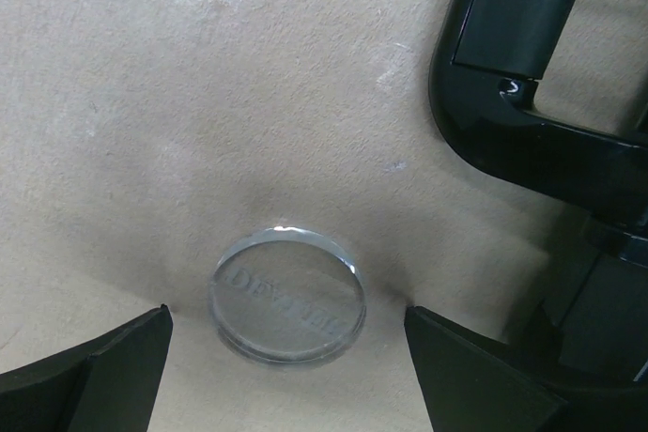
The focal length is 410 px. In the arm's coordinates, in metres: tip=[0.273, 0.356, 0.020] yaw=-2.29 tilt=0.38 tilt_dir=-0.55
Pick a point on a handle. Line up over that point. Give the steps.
Handle: at (536, 141)
Where the gripper would land: (289, 302)
Offset right in the image: about 0.063 m
Offset up in the image: about 0.066 m
Image right, in the arm's axes = (cos(yaw), sin(yaw)) = (cos(-2.29), sin(-2.29)) = (-0.659, -0.752)
Image up, in the arm's axes = (-sin(yaw), cos(yaw)) = (0.752, -0.659)
Move = offset right * image right + offset up * image up = 0.063 * (-0.659, -0.752) + 0.066 * (0.752, -0.659) = (0.008, -0.091) m
Goal = tip + move = (0.273, 0.356) + (0.008, -0.091) = (0.281, 0.265) m
Distance to move = sqrt(0.008^2 + (-0.091)^2) = 0.091 m
Lined up before moving (within 0.02 m)? 0.091 >= 0.02, so no
